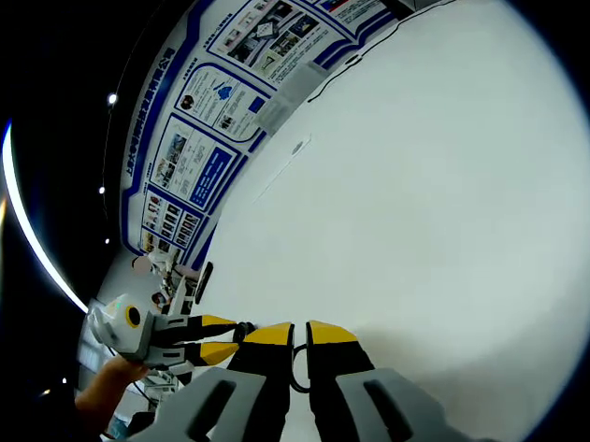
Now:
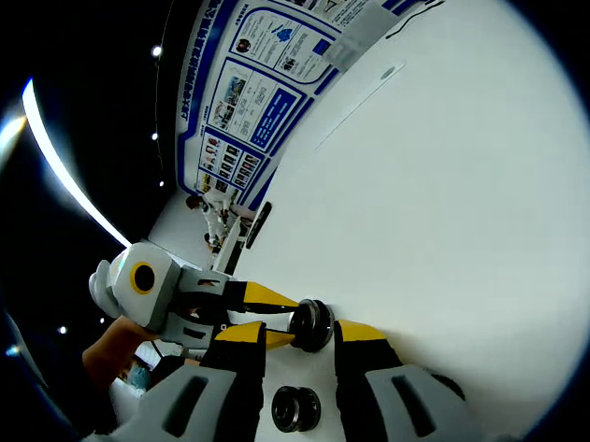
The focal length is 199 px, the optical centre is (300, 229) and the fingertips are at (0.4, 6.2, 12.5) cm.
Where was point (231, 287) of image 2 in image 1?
[192, 320]
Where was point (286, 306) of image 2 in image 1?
[228, 324]
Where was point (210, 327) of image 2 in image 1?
[182, 349]
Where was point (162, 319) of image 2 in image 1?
[146, 349]
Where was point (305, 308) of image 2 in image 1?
[242, 326]
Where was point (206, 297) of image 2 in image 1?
[176, 329]
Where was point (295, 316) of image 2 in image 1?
[236, 332]
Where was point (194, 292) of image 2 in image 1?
[166, 329]
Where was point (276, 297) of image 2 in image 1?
[222, 320]
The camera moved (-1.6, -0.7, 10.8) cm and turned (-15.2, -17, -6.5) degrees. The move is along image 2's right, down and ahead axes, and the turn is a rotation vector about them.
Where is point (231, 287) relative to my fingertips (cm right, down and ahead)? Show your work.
Match in image 1: (192, 320)
Lens distortion: too large to triangulate
Depth by eye ≈ 16.3 cm
Right of the camera ≈ -6.1 cm
Down from the camera ≈ 5.1 cm
Offset = (right, down, depth) − fingertips = (-6.1, 5.1, 16.3) − (0.4, 6.2, 12.5) = (-6.5, -1.1, 3.8) cm
Between the fingers? no
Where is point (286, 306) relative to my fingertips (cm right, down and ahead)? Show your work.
Match in image 1: (228, 324)
Lens distortion: too large to triangulate
Depth by eye ≈ 14.9 cm
Right of the camera ≈ -1.1 cm
Down from the camera ≈ 6.1 cm
Offset = (right, down, depth) − fingertips = (-1.1, 6.1, 14.9) − (0.4, 6.2, 12.5) = (-1.5, -0.1, 2.4) cm
Between the fingers? no
